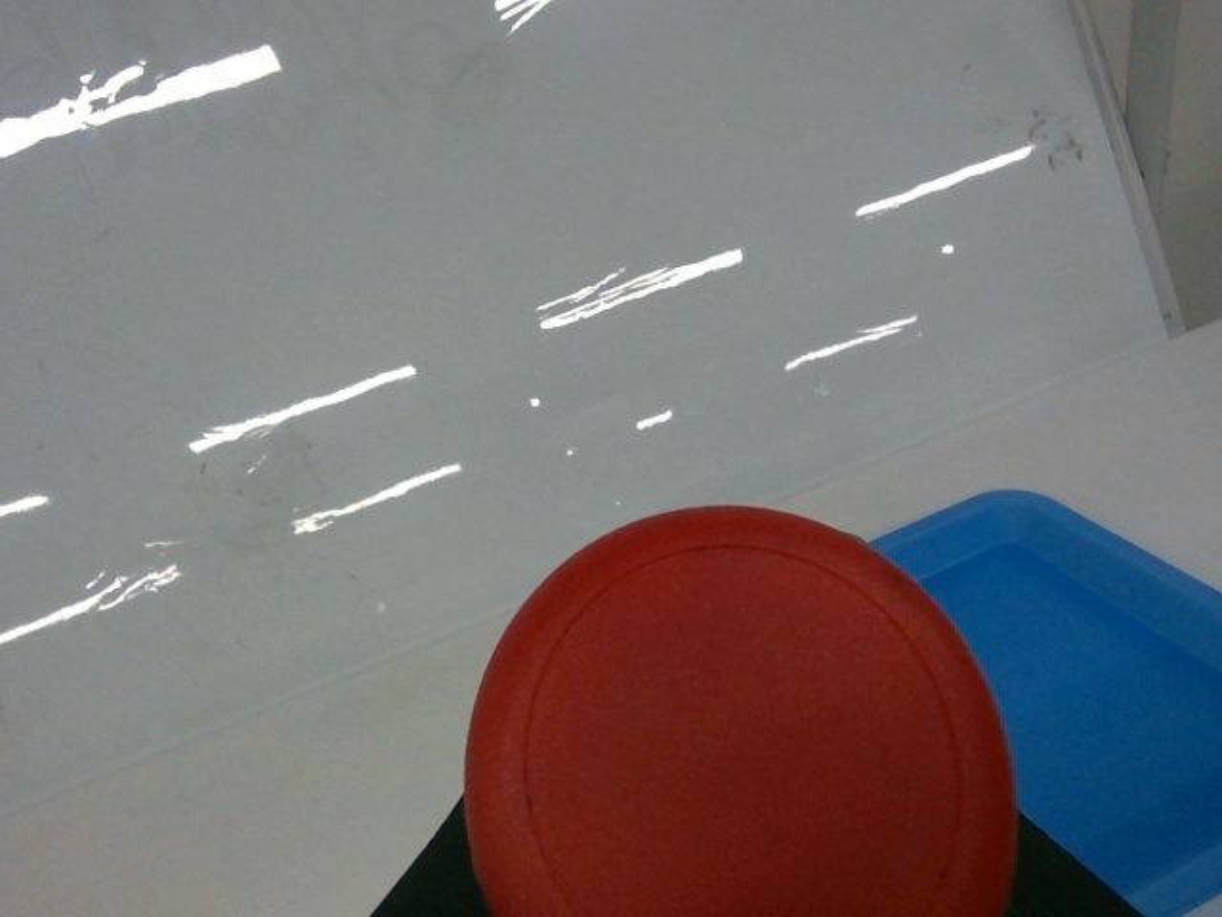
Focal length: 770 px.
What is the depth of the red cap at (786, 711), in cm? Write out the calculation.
Physical size: about 4.6 cm
Edges: (474, 711), (995, 711)
Size in pixels = 995 - 474 = 521 px
Distance = focal length * physical size / size in pixels = 770 * 4.6 / 521 = 6.8 cm
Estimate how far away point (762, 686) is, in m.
0.067
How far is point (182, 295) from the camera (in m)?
0.572
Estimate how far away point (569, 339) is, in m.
0.631
